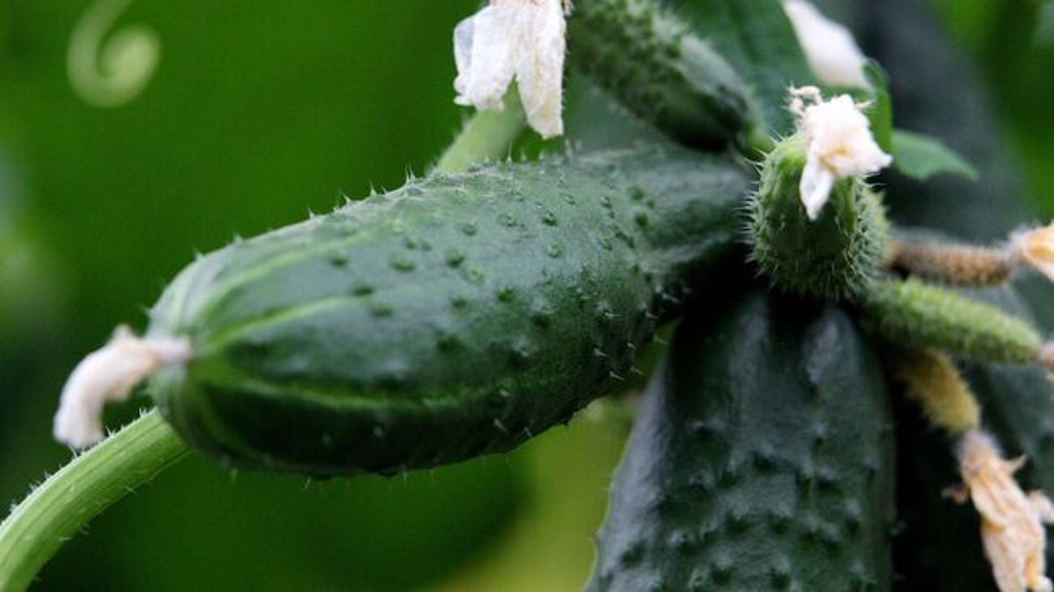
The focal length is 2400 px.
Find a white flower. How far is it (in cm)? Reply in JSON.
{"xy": [111, 381], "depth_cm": 31.8}
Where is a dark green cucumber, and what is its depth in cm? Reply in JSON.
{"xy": [441, 310], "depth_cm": 34.2}
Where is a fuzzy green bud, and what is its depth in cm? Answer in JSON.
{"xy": [947, 323], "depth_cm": 40.4}
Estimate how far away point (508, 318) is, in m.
0.351
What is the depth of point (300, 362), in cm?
32.5
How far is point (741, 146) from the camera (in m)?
0.434
